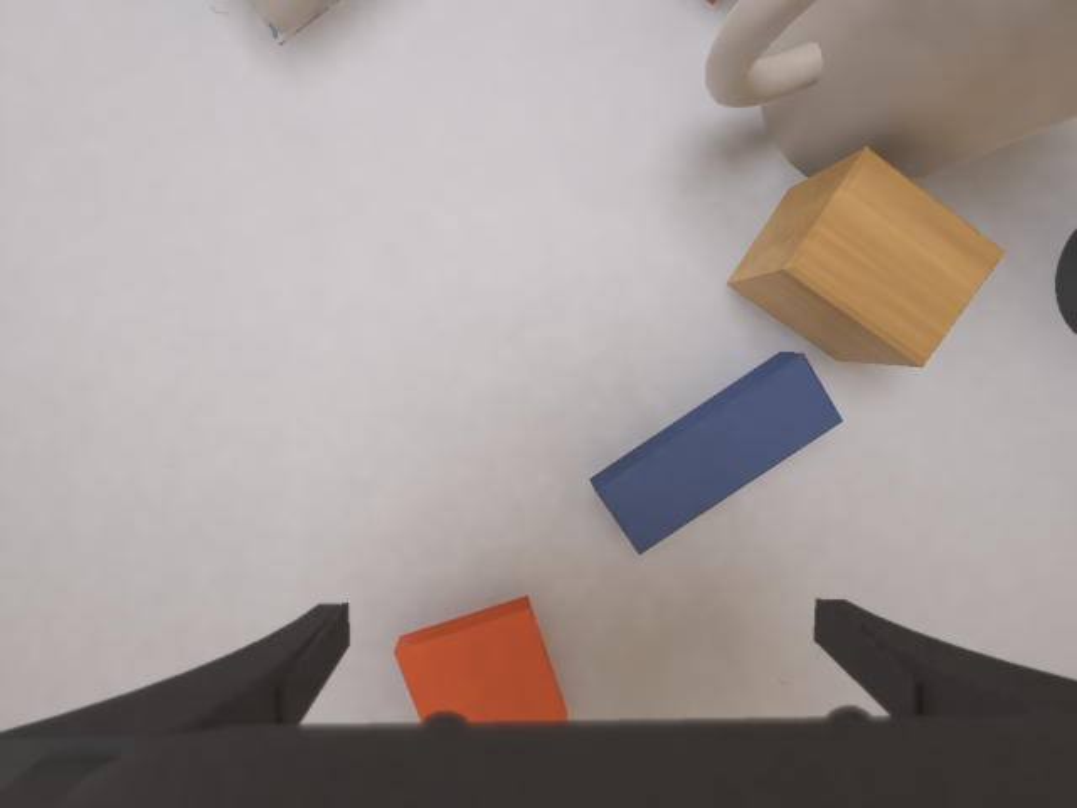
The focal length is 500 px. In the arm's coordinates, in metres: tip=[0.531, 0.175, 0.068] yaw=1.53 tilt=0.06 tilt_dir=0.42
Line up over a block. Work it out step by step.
Block: pixel (716, 448)
Spot straight below the gripper: (553, 492)
Gap right in the image ≈ 0.047 m
Gap up in the image ≈ 0.018 m
Image right, in the arm's axes = (cos(yaw), sin(yaw)) = (cos(1.53), sin(1.53)) = (0.041, 0.999)
Image up, in the arm's axes = (-sin(yaw), cos(yaw)) = (-0.999, 0.041)
Move = gap right * image right + gap up * image up = 0.047 * (0.041, 0.999) + 0.018 * (-0.999, 0.041) = (-0.016, 0.048) m
New position = tip + move = (0.531, 0.175) + (-0.016, 0.048) = (0.515, 0.223) m
Length of the move = sqrt((-0.016)^2 + 0.048^2) = 0.051 m
Lined up before moving (within 0.02 m)? 0.051 >= 0.02, so no
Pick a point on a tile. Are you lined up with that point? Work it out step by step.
Tile: pixel (483, 667)
Spot straight below the gripper: (553, 492)
Gap right in the image ≈ -0.024 m
Gap up in the image ≈ -0.056 m
Image right, in the arm's axes = (cos(yaw), sin(yaw)) = (cos(1.53), sin(1.53)) = (0.041, 0.999)
Image up, in the arm's axes = (-sin(yaw), cos(yaw)) = (-0.999, 0.041)
Move = gap right * image right + gap up * image up = -0.024 * (0.041, 0.999) + (-0.056) * (-0.999, 0.041) = (0.055, -0.026) m
New position = tip + move = (0.531, 0.175) + (0.055, -0.026) = (0.586, 0.149) m
Length of the move = sqrt(0.055^2 + (-0.026)^2) = 0.061 m
Lined up (within 0.02 m)? 0.061 >= 0.02, so no
